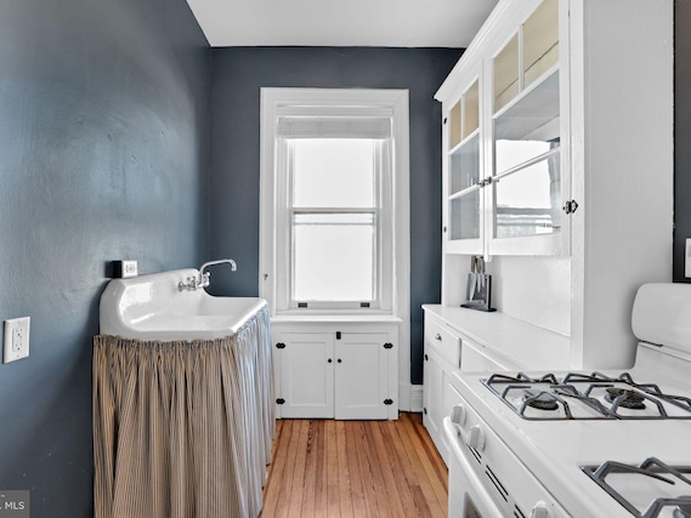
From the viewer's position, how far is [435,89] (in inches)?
117

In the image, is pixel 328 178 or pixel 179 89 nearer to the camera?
pixel 179 89

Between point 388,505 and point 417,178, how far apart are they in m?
2.11

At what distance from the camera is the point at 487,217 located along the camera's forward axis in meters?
2.07

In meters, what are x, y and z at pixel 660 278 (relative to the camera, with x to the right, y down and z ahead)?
(1.01, 0.06, 1.30)

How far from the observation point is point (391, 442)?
2.45m

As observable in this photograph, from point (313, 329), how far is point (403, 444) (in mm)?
917

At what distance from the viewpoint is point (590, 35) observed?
1282 mm

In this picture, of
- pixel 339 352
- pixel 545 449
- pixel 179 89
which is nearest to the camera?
pixel 545 449

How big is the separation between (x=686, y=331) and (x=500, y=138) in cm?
120

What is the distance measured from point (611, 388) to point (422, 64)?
8.64 ft

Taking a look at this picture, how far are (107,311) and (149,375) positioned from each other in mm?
304

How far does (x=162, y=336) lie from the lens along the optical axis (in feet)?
4.71

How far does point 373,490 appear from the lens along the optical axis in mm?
1963

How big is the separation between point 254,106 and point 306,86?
42 cm

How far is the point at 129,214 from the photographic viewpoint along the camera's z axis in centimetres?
170

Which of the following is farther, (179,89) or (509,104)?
(179,89)

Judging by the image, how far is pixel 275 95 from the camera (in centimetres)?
293

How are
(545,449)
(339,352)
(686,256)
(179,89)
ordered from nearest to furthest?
(545,449) < (686,256) < (179,89) < (339,352)

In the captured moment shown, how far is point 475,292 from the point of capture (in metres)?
2.61

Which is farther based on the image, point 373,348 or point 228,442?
point 373,348

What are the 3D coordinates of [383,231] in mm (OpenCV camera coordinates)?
(286, -214, 3034)

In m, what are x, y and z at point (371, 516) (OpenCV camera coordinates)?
(0.11, 1.17, 1.78)
